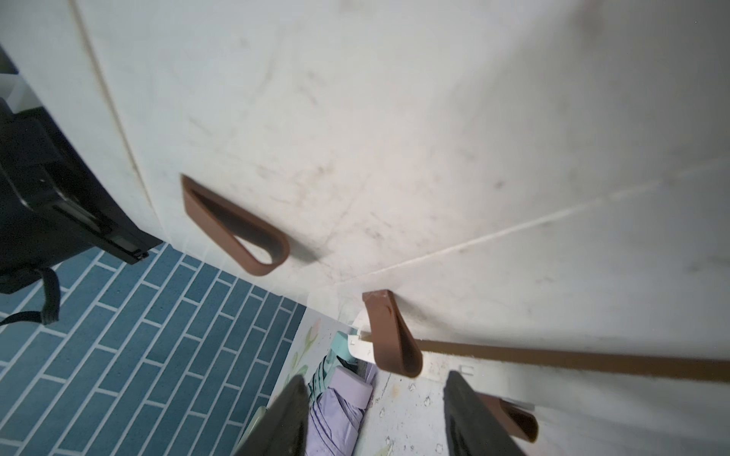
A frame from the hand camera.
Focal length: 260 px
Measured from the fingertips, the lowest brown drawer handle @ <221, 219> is 0.073 metres away.
